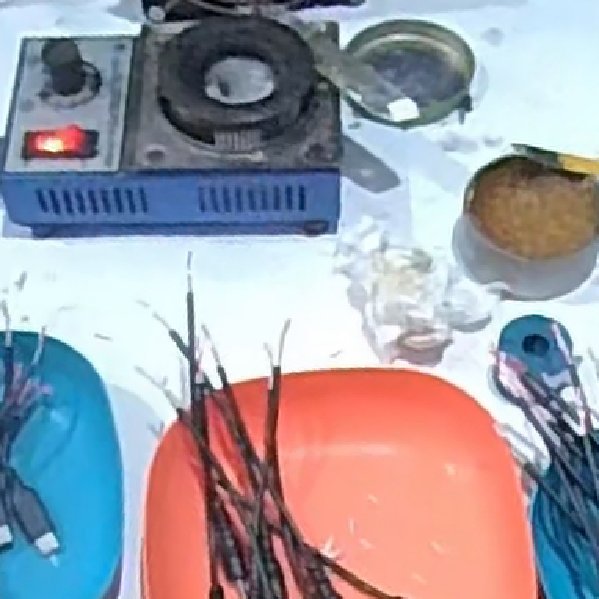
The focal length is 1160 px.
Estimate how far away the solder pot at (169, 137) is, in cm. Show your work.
Endpoints: (0, 142), (342, 142)
Actual span ~ 15.8 cm
Apparent span = 342 - 0 = 342 px
Depth = focal length * actual span / apparent span = 1160 * 15.8 / 342 = 53.6 cm
